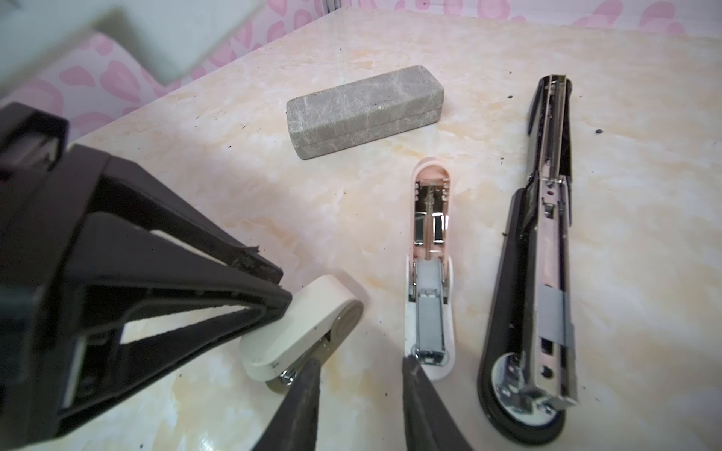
**Can you estimate how wide the block actually is, in cm?**
Somewhere near 6.8 centimetres.

**What's the end-to-end length of the block, in cm?**
That's around 15.7 centimetres.

**Please estimate how far the pink stapler @ column 430, row 297 lies from the black stapler @ column 547, row 273. Answer in cm.**
Estimated: 6.1 centimetres.

**I want to know how far the cream stapler @ column 308, row 324 is from the camera. Answer in cm.**
Roughly 12.6 centimetres.

